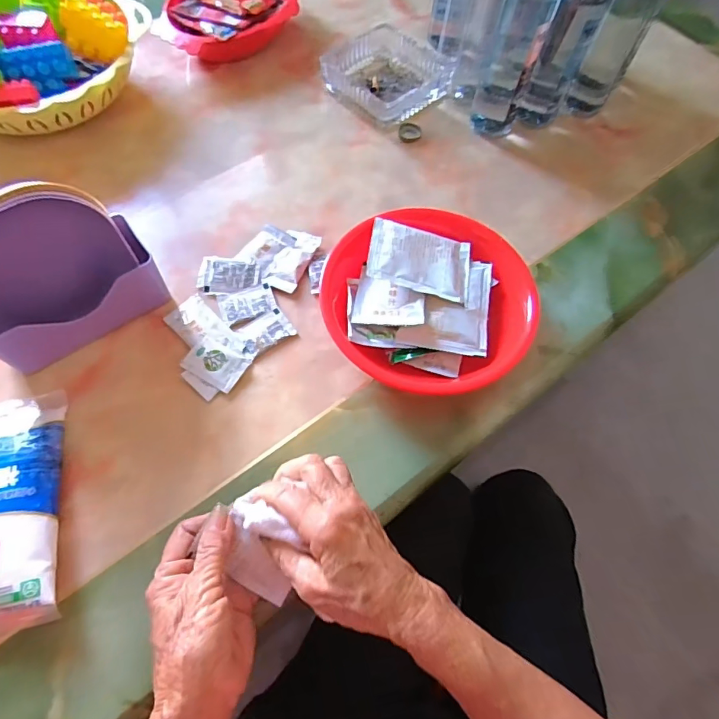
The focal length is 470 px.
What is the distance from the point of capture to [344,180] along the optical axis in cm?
53.2

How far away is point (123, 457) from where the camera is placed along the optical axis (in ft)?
1.241

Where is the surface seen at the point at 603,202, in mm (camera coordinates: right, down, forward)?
(269, -173, 518)

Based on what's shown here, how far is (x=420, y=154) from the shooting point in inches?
21.73

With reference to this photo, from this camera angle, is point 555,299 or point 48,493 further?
point 555,299

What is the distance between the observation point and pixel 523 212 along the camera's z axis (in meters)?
0.524

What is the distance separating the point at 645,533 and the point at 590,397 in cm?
26.9

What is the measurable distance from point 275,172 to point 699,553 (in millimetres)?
1263

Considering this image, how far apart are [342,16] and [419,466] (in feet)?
2.097

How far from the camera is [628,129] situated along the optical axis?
0.596 meters

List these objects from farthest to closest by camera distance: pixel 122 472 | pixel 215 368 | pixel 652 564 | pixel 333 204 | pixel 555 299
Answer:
pixel 652 564, pixel 333 204, pixel 555 299, pixel 215 368, pixel 122 472

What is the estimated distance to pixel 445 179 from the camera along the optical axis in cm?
53.7

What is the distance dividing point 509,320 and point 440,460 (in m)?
0.142

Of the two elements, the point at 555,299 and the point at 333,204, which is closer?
the point at 555,299

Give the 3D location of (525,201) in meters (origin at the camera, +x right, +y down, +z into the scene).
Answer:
(0.188, -0.179, 0.531)

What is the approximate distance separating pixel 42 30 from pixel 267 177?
0.860 ft

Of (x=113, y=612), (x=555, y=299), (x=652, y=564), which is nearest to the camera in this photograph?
(x=113, y=612)

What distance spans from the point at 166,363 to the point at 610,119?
0.627 m

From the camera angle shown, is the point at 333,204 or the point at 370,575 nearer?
the point at 370,575

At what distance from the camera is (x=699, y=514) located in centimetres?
107.7

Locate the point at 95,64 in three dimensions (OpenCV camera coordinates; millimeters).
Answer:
(-281, -314, 501)

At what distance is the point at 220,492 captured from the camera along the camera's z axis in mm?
374

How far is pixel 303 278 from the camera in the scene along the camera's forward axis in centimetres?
46.2
